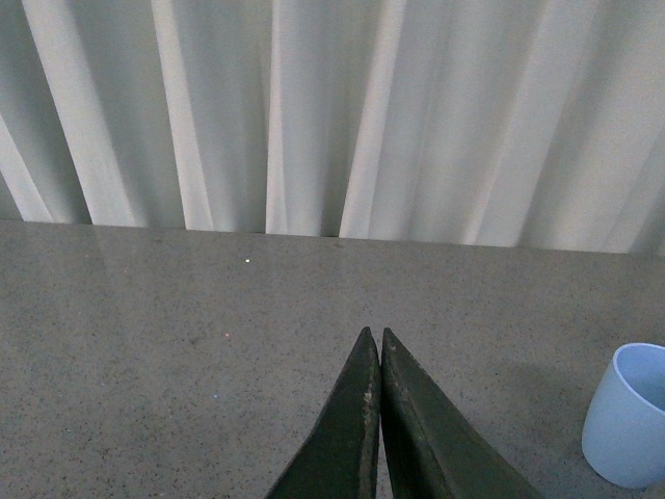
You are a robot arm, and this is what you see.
Which is the closer of the two, the surface at (440, 141) or the surface at (562, 57)?
the surface at (562, 57)
Is it more than 96 cm from the camera to the surface at (197, 295)?
No
What is the distance between the camera and the surface at (445, 41)?
It's 50.9 cm away.
Let me know the depth of the surface at (259, 267).
59.3 cm from the camera.
The surface at (445, 41) from the surface at (259, 267), distance?
I get 38.2 cm.
Give me the depth of the surface at (579, 68).
Estimated at 51.8 cm.
Camera distance of the surface at (409, 189)?
Estimated at 62.2 cm.
